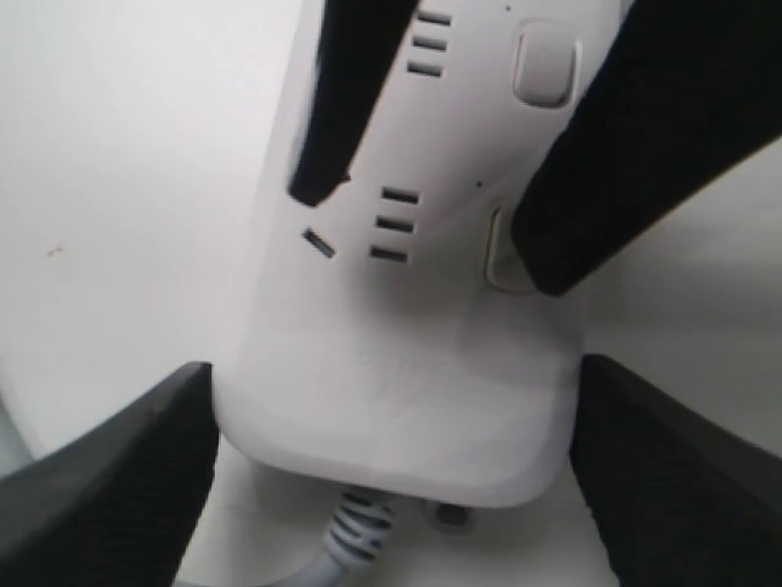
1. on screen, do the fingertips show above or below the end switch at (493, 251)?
Below
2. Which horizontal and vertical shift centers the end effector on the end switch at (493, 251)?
Right 0.018 m, then up 0.034 m
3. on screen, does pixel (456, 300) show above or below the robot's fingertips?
Above
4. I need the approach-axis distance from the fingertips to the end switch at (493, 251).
0.008 m
